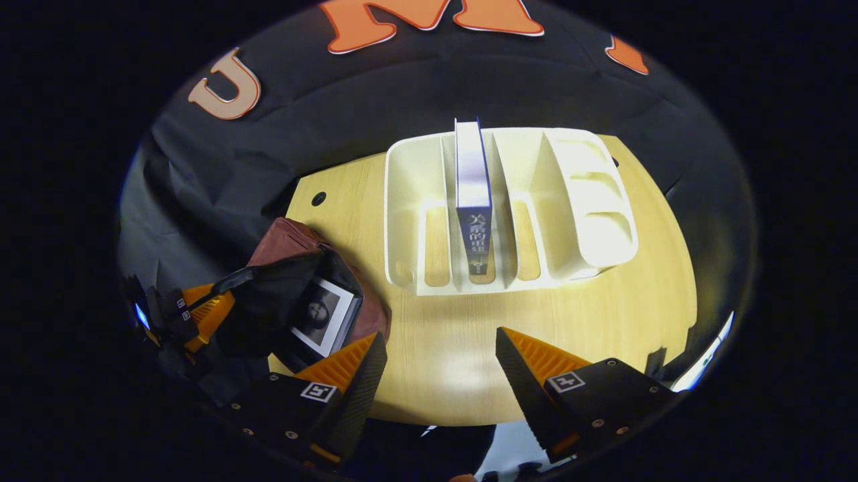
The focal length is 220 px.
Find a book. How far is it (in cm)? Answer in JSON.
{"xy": [472, 168], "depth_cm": 18.2}
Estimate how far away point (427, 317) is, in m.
0.358
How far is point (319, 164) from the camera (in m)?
0.566
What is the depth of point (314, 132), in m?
0.408
